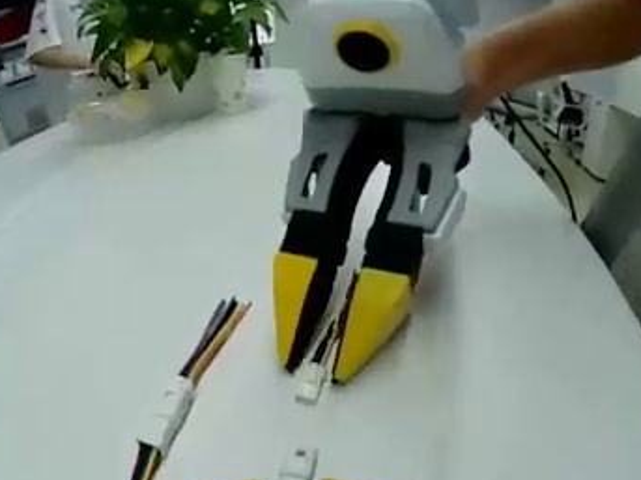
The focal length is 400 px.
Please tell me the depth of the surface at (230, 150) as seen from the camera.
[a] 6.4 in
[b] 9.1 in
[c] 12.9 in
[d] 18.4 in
d
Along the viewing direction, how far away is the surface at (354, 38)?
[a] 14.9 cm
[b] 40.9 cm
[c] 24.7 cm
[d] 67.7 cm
a
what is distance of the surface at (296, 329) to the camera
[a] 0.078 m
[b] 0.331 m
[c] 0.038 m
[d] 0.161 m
d
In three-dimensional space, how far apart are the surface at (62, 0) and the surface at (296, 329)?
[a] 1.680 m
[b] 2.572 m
a
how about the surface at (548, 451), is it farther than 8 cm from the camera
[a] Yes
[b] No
a
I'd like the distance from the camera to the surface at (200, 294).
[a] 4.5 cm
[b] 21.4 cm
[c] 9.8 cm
b
